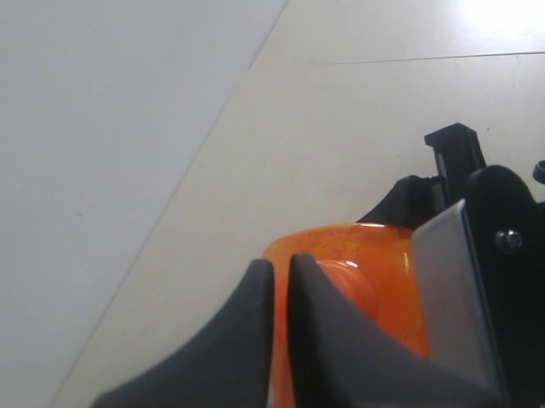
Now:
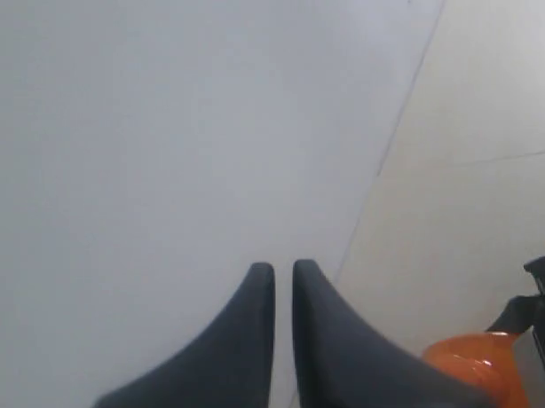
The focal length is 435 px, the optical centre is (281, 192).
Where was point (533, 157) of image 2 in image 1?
[420, 40]
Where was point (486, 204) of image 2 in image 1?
[363, 88]
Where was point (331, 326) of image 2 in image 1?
on the gripper
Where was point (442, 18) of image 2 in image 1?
out of view
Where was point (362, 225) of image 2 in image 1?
[218, 102]
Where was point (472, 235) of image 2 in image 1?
[343, 121]
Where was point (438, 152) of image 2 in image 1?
[317, 25]
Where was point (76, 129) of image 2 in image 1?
out of view
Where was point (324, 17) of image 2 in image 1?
out of view
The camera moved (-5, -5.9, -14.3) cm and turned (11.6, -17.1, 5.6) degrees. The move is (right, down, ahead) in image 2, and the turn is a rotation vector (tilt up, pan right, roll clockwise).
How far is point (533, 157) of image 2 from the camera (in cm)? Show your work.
Match in image 1: (420, 40)
Lens distortion: small
Corrected for the turn = (420, 40) rotated by (-11.6, 17.1, -5.6) degrees = (556, 99)
Shift in y = 99 − 157 = -58 px
Pixels from centre = 99 − 192 = -93 px
Depth = (focal length × move down − pixels from centre × move ahead) ÷ shift = (435 × (-5.9) − (-93) × (-14.3)) ÷ (-58) = (-2566.5 − 1329.9) ÷ (-58) = -3896.4 ÷ (-58) = 67.2 cm
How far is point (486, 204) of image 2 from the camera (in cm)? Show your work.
Match in image 1: (363, 88)
Lens distortion: small
Corrected for the turn = (363, 88) rotated by (-11.6, 17.1, -5.6) degrees = (498, 158)
Shift in y = 158 − 204 = -46 px
Pixels from centre = 158 − 192 = -34 px
Depth = (focal length × move down − pixels from centre × move ahead) ÷ shift = (435 × (-5.9) − (-34) × (-14.3)) ÷ (-46) = (-2566.5 − 486.2) ÷ (-46) = -3052.7 ÷ (-46) = 66.4 cm
